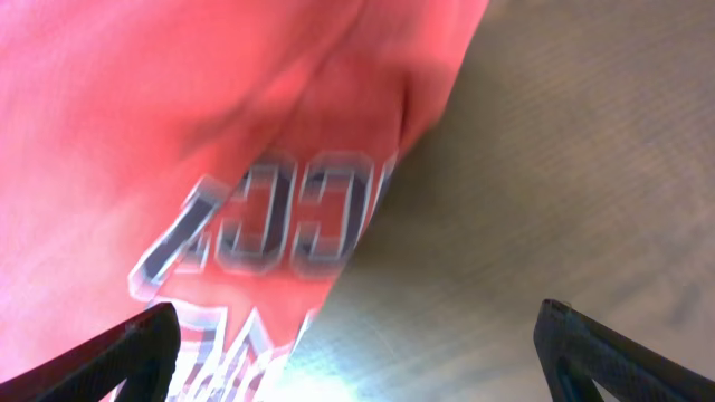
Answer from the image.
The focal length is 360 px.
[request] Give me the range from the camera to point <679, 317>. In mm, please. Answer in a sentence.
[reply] Point <679, 317> appears at a camera distance of 176 mm.
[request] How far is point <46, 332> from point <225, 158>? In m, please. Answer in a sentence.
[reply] Measured in 3D, the distance from point <46, 332> to point <225, 158> is 0.115 m.
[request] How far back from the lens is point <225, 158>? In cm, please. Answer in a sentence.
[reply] Point <225, 158> sits 17.0 cm from the camera.
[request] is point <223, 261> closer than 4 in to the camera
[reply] Nope
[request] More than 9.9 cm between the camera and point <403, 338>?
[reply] Yep
